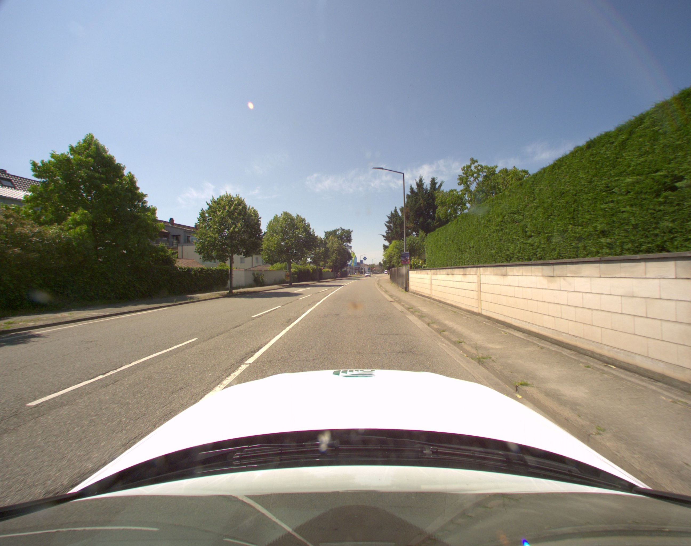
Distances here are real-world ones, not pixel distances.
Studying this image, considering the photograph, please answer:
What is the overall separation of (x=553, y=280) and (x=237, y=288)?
81.5ft

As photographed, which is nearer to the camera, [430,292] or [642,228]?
[642,228]

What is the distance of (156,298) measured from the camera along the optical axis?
52.6 ft

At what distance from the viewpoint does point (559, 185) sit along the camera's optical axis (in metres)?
5.52

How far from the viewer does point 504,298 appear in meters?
6.46

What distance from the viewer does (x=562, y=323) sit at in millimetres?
4640

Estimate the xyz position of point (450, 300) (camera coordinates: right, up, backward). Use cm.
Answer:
(395, -113, -1023)

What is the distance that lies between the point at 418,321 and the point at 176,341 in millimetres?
6438

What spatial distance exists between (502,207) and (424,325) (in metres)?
4.15

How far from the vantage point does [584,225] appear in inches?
193

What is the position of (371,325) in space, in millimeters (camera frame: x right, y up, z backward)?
(607, -1525, -7413)

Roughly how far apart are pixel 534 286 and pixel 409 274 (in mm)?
12832

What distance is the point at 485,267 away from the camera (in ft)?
24.3

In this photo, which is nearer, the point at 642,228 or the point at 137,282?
the point at 642,228

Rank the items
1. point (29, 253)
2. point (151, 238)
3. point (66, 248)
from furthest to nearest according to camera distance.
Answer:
point (151, 238) → point (66, 248) → point (29, 253)

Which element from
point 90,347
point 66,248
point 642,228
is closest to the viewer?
point 642,228

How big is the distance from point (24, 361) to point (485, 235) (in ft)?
37.9

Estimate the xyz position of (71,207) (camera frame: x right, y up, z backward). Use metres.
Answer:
(-16.04, 3.61, -14.87)

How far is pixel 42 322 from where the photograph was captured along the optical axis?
8351 millimetres

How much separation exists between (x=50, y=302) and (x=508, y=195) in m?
19.0

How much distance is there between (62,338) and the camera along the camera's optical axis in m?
6.38

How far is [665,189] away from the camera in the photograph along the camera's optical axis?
371 centimetres
